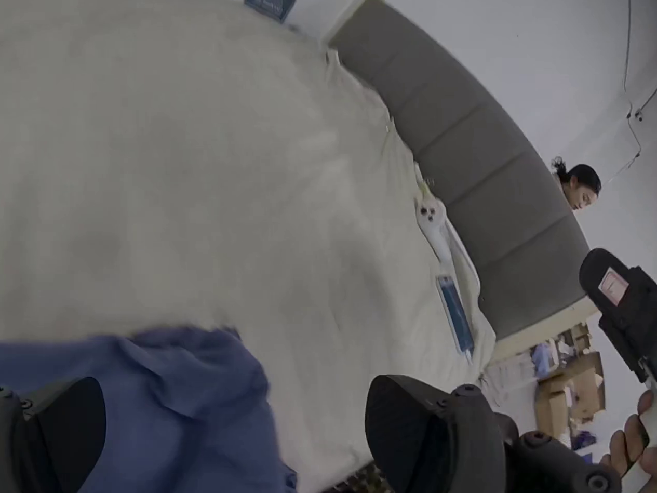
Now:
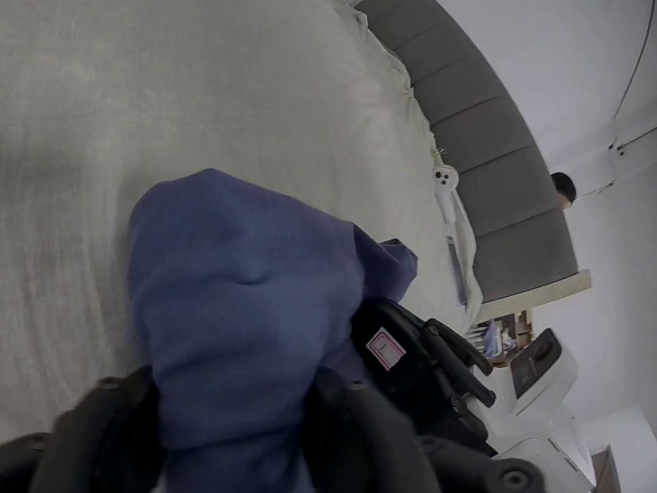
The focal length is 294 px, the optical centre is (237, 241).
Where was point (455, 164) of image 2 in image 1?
[443, 193]
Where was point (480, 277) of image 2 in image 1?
[489, 313]
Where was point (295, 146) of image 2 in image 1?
[167, 253]
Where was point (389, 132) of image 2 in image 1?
[343, 184]
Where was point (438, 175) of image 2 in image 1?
[423, 212]
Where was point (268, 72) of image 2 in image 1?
[150, 181]
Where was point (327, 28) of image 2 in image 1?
[269, 87]
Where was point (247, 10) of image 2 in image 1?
[144, 114]
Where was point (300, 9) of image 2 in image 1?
[230, 79]
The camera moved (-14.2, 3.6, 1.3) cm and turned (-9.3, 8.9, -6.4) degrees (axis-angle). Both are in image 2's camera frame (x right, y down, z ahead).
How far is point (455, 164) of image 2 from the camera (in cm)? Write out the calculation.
Match in image 1: (443, 193)
Lens distortion: too large to triangulate
Depth by eye ≈ 61.1 cm
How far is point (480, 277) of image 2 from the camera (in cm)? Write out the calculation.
Match in image 1: (489, 313)
Lens distortion: too large to triangulate
Depth by eye ≈ 55.6 cm
